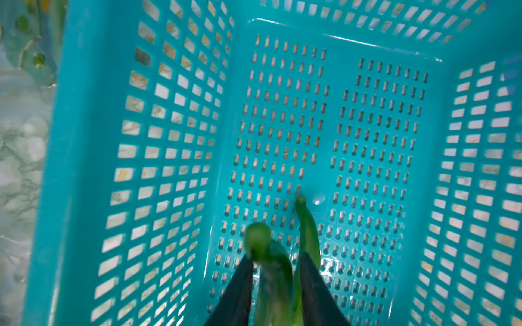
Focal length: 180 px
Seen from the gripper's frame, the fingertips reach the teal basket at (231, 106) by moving 37 mm to the left, 54 mm up and 108 mm forward.
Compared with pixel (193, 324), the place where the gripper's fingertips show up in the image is higher.
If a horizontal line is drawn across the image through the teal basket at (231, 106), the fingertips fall below it.
